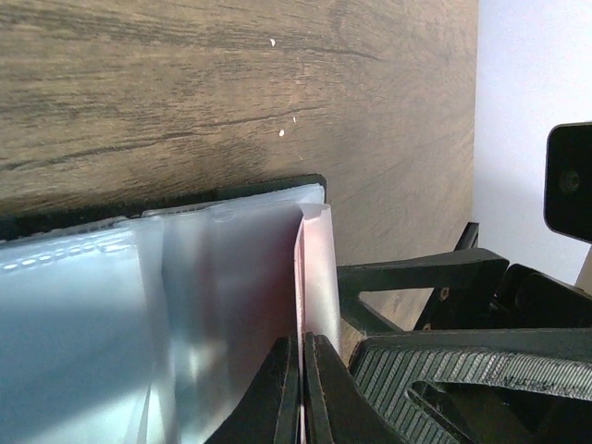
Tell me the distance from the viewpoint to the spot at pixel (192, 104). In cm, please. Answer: about 9 cm
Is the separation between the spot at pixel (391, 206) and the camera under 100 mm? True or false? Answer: false
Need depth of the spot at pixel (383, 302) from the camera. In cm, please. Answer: about 22 cm
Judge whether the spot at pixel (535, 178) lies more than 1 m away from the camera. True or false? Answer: false
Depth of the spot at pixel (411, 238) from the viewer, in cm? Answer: about 25 cm
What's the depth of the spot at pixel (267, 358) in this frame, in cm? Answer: about 8 cm
